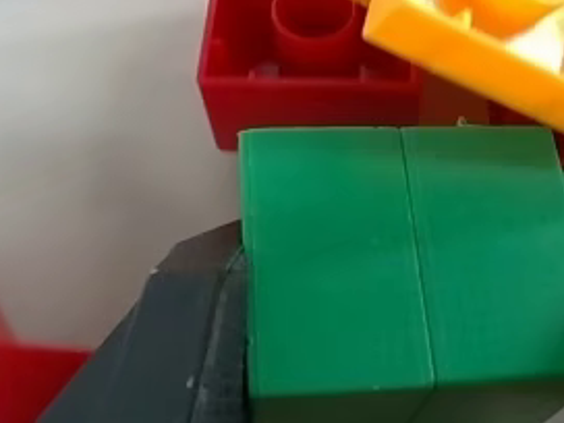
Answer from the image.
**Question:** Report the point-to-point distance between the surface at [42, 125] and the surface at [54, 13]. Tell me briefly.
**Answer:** Best guess: 2.7 cm.

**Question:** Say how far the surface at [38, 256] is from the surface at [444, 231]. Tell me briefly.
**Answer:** Just about 6.3 cm.

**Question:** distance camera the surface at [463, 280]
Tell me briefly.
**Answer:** 8.8 cm, roughly.

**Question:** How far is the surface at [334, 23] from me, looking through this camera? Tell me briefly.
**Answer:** Looks like 12.8 cm.

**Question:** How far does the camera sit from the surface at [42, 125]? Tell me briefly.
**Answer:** About 13.9 cm.

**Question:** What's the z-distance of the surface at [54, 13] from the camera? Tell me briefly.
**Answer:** About 15.3 cm.

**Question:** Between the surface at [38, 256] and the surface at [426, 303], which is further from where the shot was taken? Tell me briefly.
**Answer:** The surface at [38, 256].

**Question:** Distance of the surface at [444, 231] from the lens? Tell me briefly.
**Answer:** Depth: 9.1 cm.

